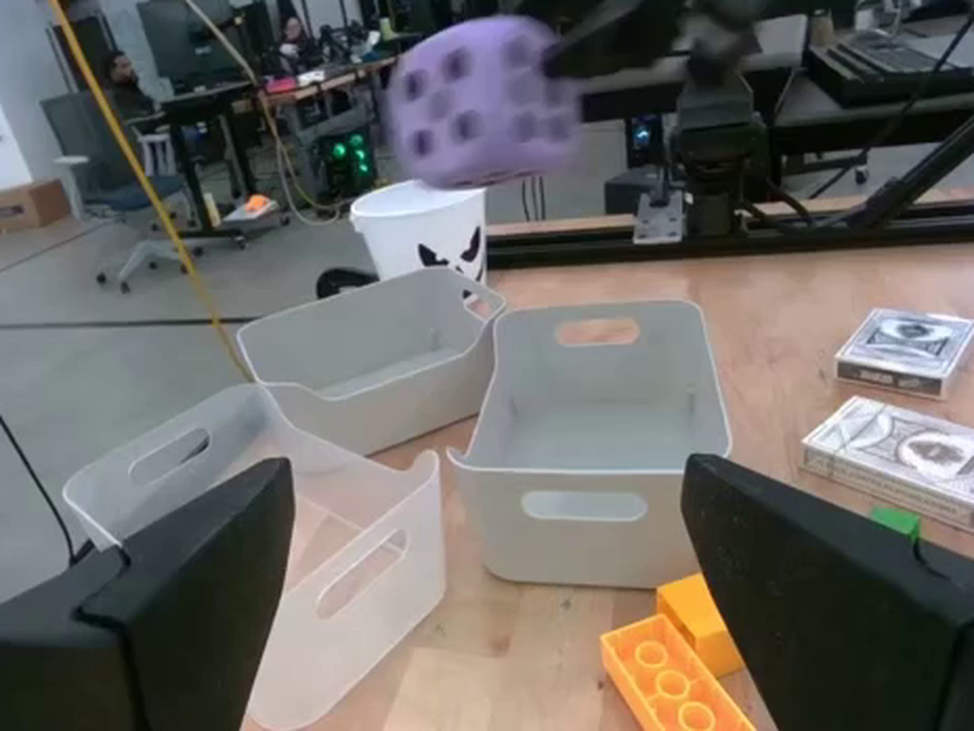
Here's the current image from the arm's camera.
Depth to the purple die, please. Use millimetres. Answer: ~364 mm
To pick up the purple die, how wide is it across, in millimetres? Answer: ~105 mm
